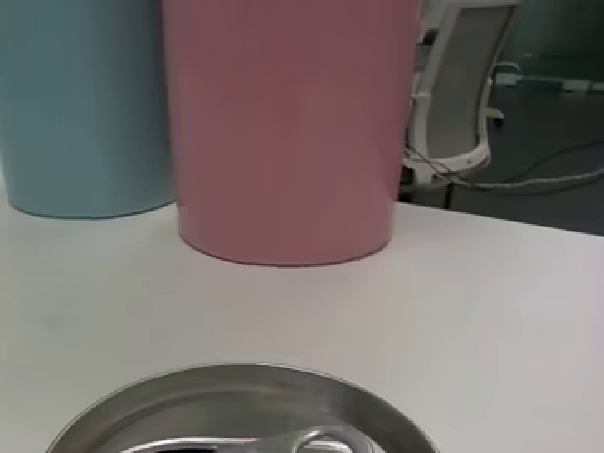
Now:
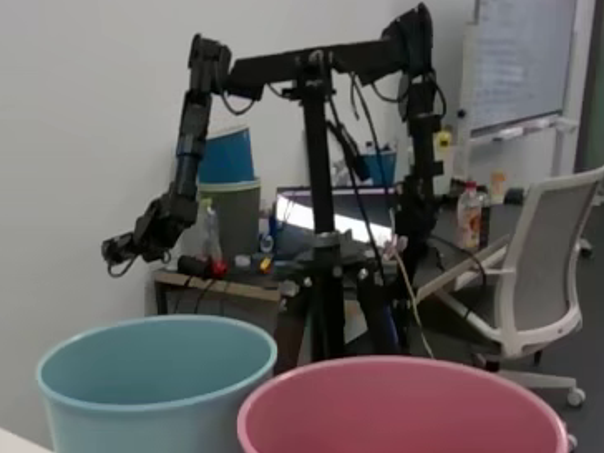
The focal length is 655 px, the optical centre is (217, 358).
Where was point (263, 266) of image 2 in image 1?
hidden
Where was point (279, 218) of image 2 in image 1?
hidden
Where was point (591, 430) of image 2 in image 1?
hidden
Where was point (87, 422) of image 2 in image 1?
out of view
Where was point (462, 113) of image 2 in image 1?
out of view
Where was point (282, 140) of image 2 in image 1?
out of view
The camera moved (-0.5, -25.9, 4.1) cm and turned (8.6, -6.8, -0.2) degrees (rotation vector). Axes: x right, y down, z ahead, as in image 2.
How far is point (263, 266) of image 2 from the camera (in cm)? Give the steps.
In image 1: hidden, so can't triangulate
Depth ≈ 192.1 cm
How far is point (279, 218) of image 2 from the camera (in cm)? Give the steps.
In image 1: hidden, so can't triangulate
Depth ≈ 195.9 cm
